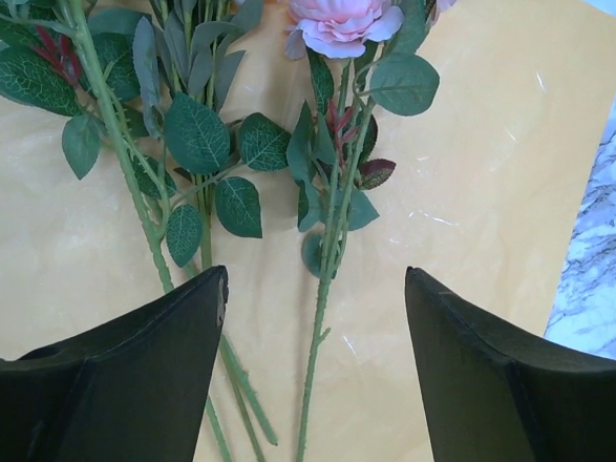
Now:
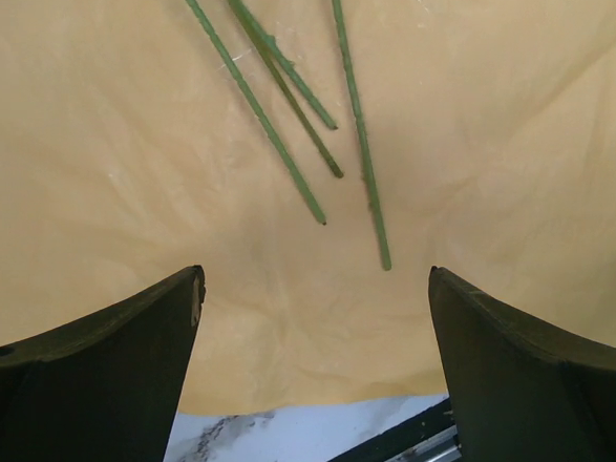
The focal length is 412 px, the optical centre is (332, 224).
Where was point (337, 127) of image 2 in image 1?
[278, 444]
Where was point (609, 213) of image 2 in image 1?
out of view
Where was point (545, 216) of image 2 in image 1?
out of view
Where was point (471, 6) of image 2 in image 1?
[396, 372]
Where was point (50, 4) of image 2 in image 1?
[42, 310]
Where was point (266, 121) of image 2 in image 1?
[220, 431]
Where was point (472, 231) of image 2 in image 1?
out of view
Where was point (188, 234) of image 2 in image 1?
out of view
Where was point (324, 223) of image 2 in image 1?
out of view
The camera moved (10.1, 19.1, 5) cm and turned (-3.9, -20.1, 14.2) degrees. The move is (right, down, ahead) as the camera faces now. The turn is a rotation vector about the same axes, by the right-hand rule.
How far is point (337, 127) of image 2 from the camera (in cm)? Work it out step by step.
Same point in image 1: (278, 444)
Lens distortion: small
Corrected for the turn = (278, 444) rotated by (3.9, 20.1, -14.2) degrees = (476, 405)
Shift in y = 405 − 127 = 278 px
Pixels from centre = 405 − 224 = 181 px
Depth = (focal length × move down − pixels from centre × move ahead) / shift = (412 × 19.1 − 181 × 5) / 278 = (7869.2 − 905) / 278 = 6964.2 / 278 = 25.1 cm
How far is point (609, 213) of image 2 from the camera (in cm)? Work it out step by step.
Same point in image 1: out of view, so can't triangulate
Estimated depth ≈ 26.1 cm
